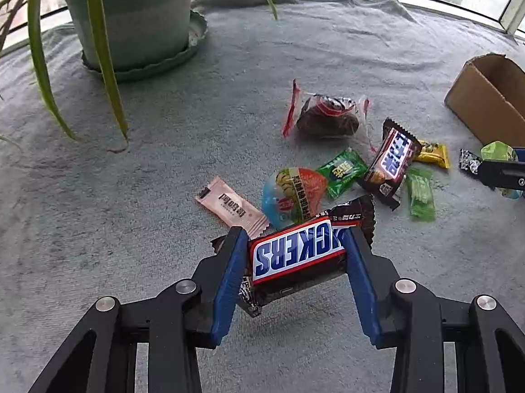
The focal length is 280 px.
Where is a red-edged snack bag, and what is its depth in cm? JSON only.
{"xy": [324, 117], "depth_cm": 20.8}
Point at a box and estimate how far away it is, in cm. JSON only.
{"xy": [493, 97], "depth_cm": 23.2}
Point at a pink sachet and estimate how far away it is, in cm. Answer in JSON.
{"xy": [216, 197], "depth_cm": 17.7}
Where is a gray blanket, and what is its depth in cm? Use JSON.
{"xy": [78, 223], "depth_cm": 14.6}
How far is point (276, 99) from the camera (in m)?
0.246
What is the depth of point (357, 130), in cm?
21.9
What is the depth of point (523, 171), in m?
0.132
